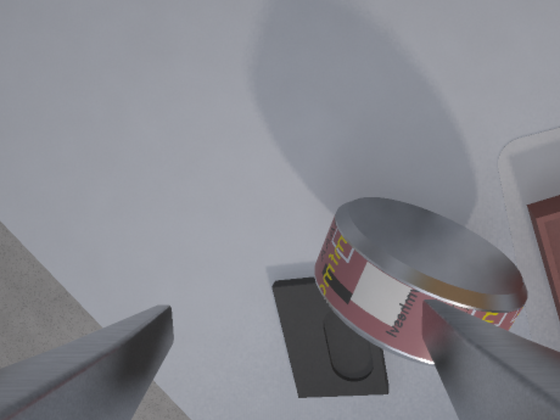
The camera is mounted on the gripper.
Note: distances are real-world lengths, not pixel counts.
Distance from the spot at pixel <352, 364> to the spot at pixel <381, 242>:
12cm
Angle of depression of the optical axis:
67 deg
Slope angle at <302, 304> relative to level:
0 deg
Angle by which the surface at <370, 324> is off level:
21 deg
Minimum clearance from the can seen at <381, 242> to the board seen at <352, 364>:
1cm
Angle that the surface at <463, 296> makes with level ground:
48 deg
